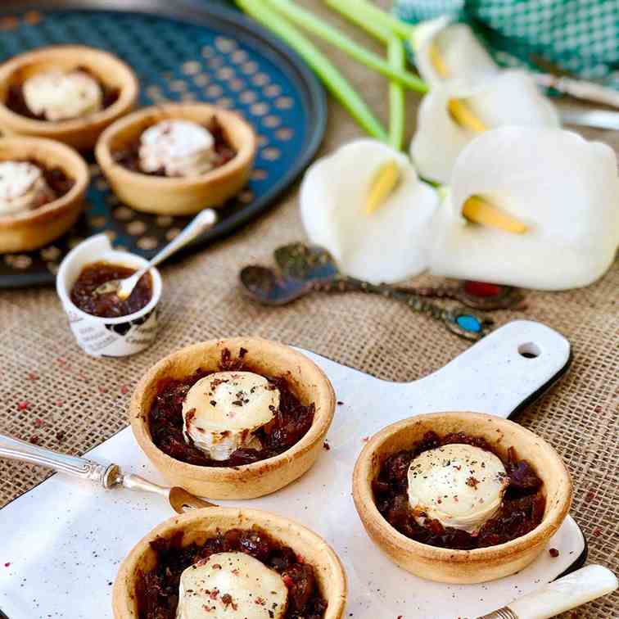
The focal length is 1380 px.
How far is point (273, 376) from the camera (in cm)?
58.4
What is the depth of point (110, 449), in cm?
57.0
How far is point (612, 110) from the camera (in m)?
0.805
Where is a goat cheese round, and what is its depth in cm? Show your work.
Pixel: (457, 485)
Endpoints: (408, 486), (508, 484)
Size in pixels = √((508 - 408)² + (486 - 484)²) = 100 px
Real size ≈ 3.8 cm
Depth = focal length · real size / size in pixels = 1380 · 3.8 / 100 = 52.4 cm
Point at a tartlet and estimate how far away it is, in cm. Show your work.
Pixel: (222, 524)
Endpoints: (127, 555), (333, 552)
Size in pixels = √((333 - 127)² + (555 - 552)²) = 206 px
Real size ≈ 7.6 cm
Depth = focal length · real size / size in pixels = 1380 · 7.6 / 206 = 50.9 cm
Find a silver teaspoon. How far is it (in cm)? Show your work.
Pixel: (165, 253)
Endpoints: (95, 294), (214, 214)
Size in pixels = √((214 - 95)² + (294 - 214)²) = 143 px
Real size ≈ 7.0 cm
Depth = focal length · real size / size in pixels = 1380 · 7.0 / 143 = 67.6 cm
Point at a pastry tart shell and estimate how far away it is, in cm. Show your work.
Pixel: (451, 558)
Endpoints: (353, 494), (571, 502)
Size in pixels = √((571 - 353)² + (502 - 494)²) = 218 px
Real size ≈ 8.2 cm
Depth = focal length · real size / size in pixels = 1380 · 8.2 / 218 = 51.9 cm
